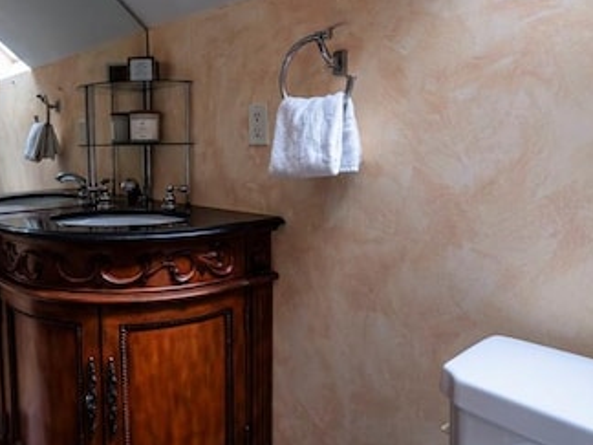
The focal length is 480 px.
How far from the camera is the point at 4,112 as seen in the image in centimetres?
148

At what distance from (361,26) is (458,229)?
529 millimetres

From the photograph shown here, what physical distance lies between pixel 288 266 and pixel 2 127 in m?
1.09

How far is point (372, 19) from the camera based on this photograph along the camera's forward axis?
1188 mm

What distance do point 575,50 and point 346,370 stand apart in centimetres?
88

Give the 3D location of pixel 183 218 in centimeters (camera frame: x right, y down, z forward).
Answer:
(-35, -1, 144)

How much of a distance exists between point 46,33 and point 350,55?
1.13 meters

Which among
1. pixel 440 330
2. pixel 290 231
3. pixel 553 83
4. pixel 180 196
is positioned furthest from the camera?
pixel 180 196

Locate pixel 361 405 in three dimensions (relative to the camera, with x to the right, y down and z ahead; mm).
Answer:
(145, 460, 1339)

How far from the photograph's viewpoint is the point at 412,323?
1.22m

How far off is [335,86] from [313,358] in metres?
0.74

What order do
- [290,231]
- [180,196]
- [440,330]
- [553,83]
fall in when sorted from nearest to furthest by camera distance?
1. [553,83]
2. [440,330]
3. [290,231]
4. [180,196]

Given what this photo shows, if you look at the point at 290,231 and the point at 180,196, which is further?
the point at 180,196

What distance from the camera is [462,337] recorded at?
1159 mm

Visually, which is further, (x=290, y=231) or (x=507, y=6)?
(x=290, y=231)

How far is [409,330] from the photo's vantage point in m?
1.23

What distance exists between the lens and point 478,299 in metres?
1.13

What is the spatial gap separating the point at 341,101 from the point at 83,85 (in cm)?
105

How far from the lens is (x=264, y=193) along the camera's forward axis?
1.47m

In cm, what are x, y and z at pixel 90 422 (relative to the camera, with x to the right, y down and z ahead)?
(-53, 51, 120)

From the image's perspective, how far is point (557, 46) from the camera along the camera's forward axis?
0.98 m

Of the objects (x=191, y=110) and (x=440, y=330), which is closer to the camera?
(x=440, y=330)

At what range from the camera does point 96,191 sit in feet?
5.56
